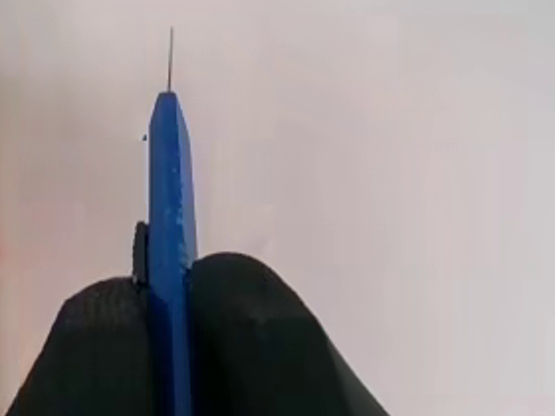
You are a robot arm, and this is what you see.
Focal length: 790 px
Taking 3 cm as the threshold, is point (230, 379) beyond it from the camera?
Yes.
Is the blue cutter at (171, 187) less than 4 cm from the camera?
No.
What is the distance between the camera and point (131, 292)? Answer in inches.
Roughly 3.1 in.
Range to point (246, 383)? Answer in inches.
Roughly 2.6 in.
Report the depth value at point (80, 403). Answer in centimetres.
Roughly 6.2 cm.
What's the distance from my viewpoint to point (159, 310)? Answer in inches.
Roughly 3.2 in.
